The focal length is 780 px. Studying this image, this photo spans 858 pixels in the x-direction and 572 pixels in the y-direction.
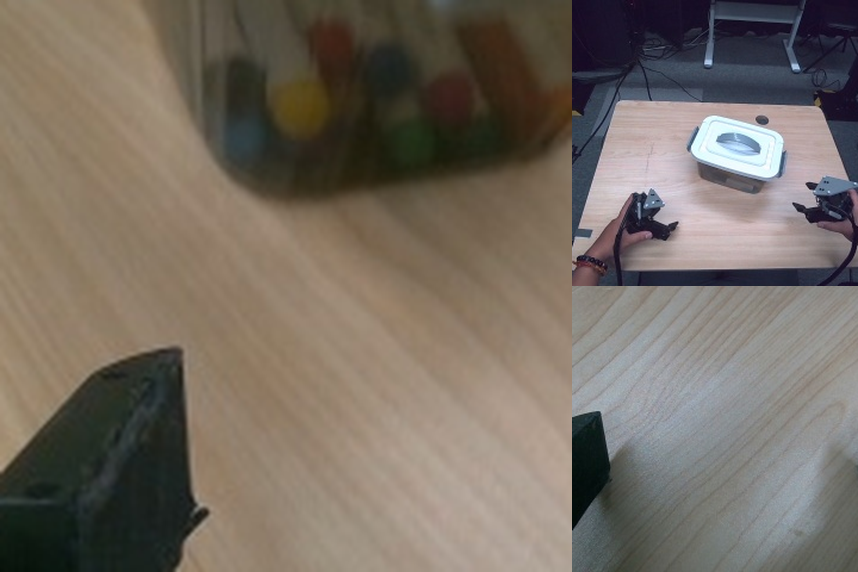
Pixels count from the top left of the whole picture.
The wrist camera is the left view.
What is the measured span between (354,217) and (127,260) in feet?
0.21

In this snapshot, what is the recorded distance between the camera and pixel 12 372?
0.625 ft

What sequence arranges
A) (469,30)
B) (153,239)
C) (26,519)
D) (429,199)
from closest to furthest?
(26,519), (469,30), (153,239), (429,199)

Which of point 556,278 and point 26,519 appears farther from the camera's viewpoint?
point 556,278

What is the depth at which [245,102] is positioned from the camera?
20.1 centimetres

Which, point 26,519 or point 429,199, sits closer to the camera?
point 26,519

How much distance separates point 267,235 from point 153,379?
13.1 cm

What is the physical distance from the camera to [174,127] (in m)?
0.23

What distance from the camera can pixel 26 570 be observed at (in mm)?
68

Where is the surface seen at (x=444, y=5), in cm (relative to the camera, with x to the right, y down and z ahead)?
(2.6, -4.6, 12.9)

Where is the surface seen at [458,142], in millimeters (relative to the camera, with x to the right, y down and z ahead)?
(50, -42, 227)

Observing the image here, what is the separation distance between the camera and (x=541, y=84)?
21.1cm

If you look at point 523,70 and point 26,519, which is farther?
point 523,70

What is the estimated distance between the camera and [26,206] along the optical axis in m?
0.21

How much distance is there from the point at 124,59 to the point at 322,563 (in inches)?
6.27

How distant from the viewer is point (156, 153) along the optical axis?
0.23 metres

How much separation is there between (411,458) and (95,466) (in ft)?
0.43

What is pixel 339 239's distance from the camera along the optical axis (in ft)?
0.73

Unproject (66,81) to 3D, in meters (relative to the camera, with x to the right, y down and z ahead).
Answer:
(-0.063, -0.059, 0.238)

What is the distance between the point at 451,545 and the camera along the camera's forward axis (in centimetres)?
18.2

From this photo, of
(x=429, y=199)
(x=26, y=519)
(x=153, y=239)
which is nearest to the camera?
(x=26, y=519)

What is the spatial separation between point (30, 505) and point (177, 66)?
0.18m

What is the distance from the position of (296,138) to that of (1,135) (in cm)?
8.2
